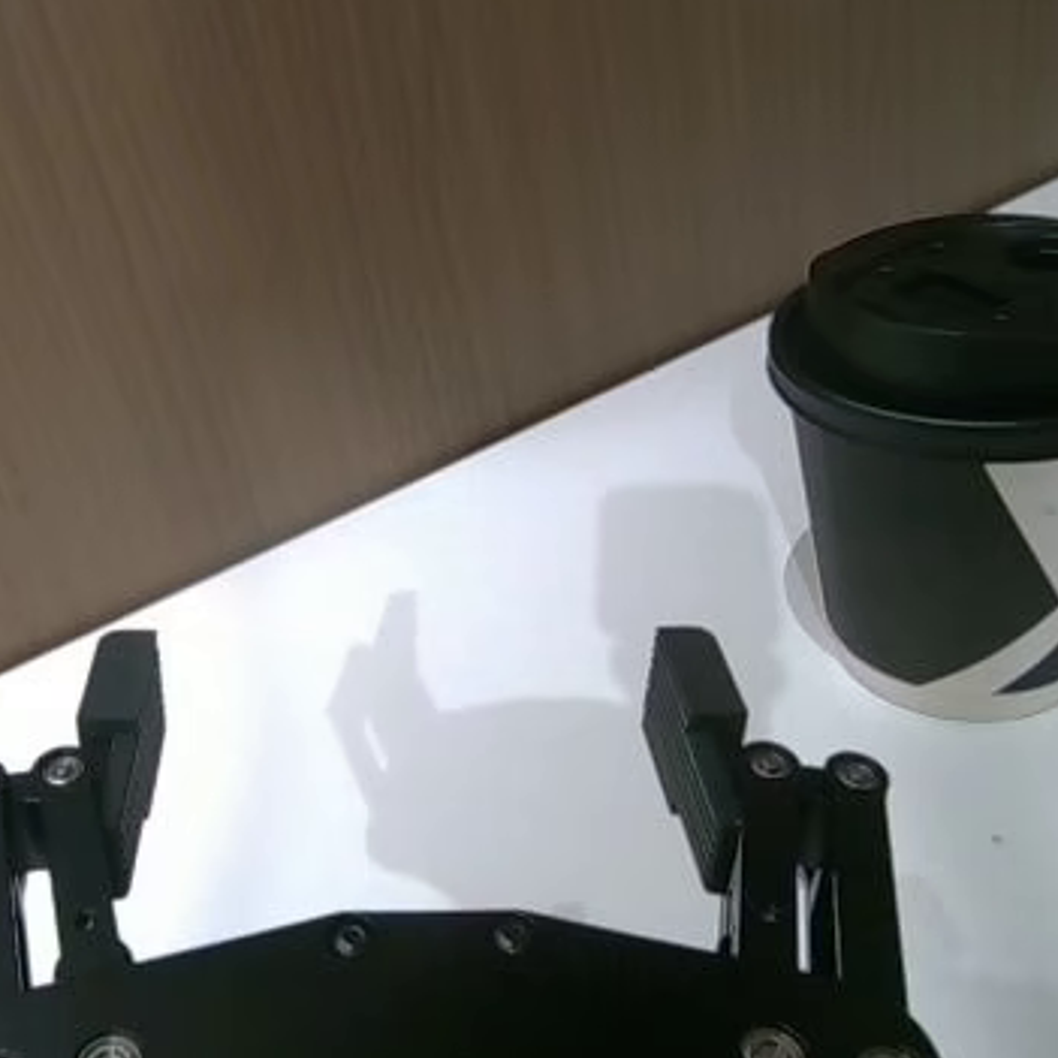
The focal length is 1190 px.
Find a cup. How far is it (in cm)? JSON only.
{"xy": [984, 375], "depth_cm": 23.0}
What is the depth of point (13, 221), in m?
0.337
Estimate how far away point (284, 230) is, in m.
0.376
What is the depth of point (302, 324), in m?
0.393
